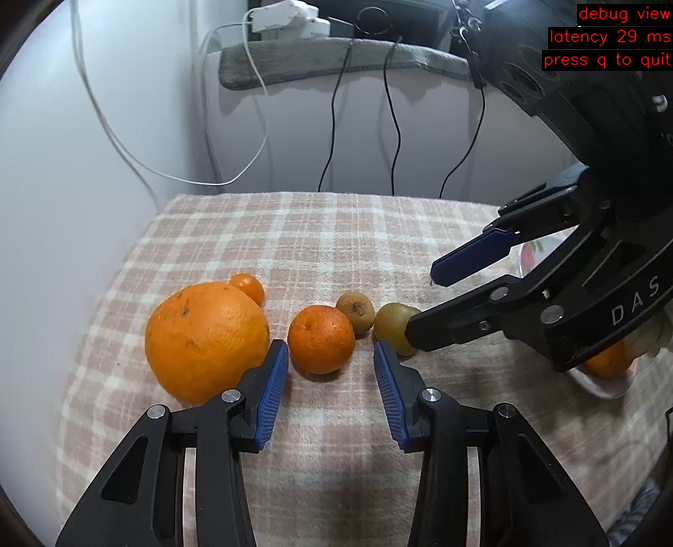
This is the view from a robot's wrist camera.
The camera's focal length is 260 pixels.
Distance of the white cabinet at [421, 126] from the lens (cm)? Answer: roughly 37.6cm
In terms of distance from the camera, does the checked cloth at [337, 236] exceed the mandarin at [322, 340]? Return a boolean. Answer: true
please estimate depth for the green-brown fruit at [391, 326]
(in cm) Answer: roughly 14.8cm
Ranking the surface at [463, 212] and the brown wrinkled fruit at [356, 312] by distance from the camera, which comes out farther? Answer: the surface at [463, 212]
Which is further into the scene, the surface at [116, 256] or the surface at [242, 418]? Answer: the surface at [116, 256]
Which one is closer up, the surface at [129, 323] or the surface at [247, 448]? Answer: the surface at [247, 448]
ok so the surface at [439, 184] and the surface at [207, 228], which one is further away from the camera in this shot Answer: the surface at [439, 184]
